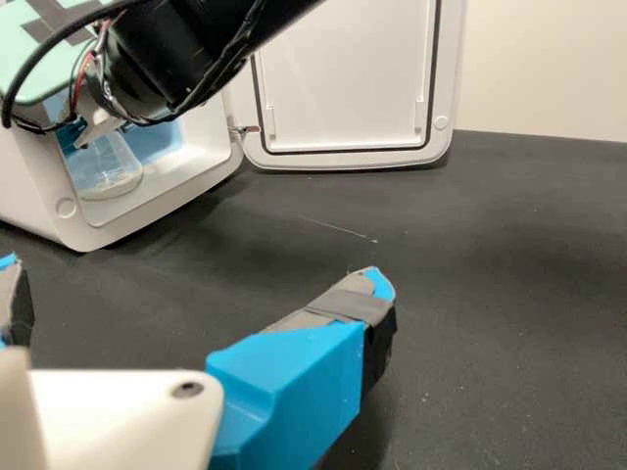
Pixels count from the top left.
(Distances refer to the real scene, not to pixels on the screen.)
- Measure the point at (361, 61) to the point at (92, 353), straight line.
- About 0.393 m.
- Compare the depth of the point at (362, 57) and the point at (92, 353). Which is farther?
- The point at (362, 57).
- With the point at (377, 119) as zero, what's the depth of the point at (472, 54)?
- About 0.105 m.
